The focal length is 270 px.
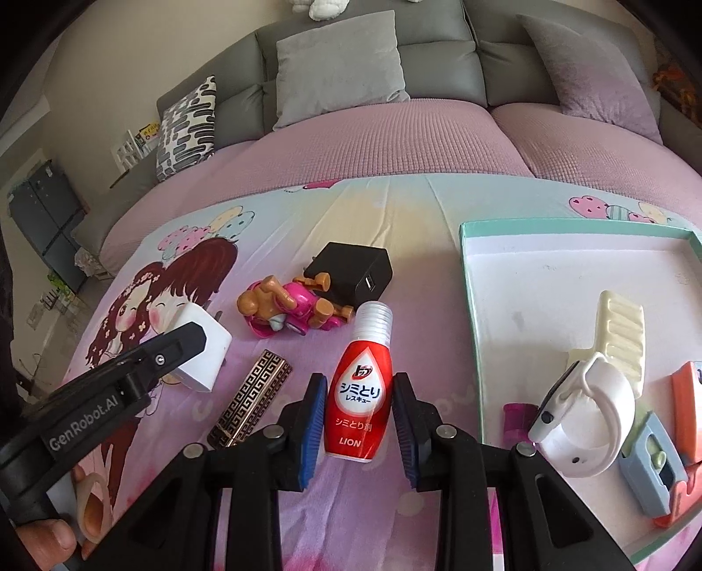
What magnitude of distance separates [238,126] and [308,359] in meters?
1.067

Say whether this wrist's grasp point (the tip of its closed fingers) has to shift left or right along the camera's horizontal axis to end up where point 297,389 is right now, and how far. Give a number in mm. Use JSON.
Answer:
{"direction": "left", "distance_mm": 40}

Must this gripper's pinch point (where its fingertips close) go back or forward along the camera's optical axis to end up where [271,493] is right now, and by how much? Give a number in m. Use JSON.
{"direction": "back", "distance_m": 0.076}

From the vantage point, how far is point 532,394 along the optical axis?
0.121 m

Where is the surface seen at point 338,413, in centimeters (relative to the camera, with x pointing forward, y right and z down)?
(10.5, -0.7, 4.2)

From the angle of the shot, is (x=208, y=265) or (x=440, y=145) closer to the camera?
(x=208, y=265)

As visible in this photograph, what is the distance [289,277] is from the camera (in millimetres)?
230

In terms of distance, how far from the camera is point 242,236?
0.292 m

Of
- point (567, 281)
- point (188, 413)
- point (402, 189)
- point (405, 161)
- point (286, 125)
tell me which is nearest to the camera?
point (567, 281)

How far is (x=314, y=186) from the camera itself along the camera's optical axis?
0.324 meters

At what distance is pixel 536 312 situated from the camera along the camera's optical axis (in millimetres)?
147

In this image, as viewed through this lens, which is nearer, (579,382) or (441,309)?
(579,382)

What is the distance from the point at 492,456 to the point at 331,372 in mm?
118

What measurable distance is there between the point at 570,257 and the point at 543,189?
0.115 m

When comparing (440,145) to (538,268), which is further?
(440,145)

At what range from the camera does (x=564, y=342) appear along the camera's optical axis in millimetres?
130

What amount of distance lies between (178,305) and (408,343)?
0.249 meters

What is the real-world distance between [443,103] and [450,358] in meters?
0.697

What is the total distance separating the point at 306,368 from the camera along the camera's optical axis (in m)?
0.177

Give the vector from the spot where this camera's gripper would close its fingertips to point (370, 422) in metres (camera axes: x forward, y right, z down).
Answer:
(-0.026, 0.005, 0.009)

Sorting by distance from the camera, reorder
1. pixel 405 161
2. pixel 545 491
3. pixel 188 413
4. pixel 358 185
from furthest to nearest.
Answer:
pixel 405 161 > pixel 358 185 > pixel 188 413 > pixel 545 491

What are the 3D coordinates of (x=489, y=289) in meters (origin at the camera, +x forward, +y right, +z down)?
(0.167, 0.091, -0.014)

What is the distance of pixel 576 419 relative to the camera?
10.3 cm

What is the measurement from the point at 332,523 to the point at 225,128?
47.12 inches

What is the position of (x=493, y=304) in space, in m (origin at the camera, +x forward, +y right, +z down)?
(0.161, 0.090, -0.004)

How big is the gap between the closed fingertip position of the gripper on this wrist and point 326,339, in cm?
6.3

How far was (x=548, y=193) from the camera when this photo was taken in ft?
0.705
